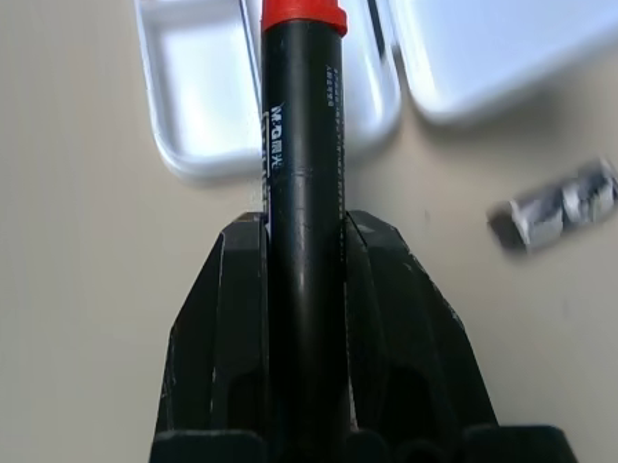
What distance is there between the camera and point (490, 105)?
6.40 inches

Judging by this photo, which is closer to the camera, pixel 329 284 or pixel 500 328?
pixel 329 284

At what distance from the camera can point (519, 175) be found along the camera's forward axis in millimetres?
195

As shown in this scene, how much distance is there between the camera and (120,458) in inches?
6.78

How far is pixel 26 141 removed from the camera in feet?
0.598

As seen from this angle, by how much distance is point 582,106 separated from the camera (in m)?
0.201

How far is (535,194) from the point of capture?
18.9 centimetres

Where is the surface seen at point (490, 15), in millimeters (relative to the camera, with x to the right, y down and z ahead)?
(53, -63, 160)

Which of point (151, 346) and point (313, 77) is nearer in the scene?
point (313, 77)

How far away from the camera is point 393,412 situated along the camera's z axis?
80 millimetres

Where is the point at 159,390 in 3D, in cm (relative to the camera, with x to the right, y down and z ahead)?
(-4.9, 5.2, 17.6)

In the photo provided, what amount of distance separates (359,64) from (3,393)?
0.537 feet

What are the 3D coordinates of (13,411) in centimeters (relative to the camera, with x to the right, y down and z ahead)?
(-9.6, 5.9, 17.1)

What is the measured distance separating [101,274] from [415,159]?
115 millimetres

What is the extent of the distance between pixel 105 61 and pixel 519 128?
0.493 ft

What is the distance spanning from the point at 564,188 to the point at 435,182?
0.041 m

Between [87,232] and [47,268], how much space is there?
0.70 inches

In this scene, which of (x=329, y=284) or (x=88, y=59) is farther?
(x=88, y=59)

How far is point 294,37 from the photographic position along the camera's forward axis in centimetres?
11.6

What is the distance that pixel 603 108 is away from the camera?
0.201m

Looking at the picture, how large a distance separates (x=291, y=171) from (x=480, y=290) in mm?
102
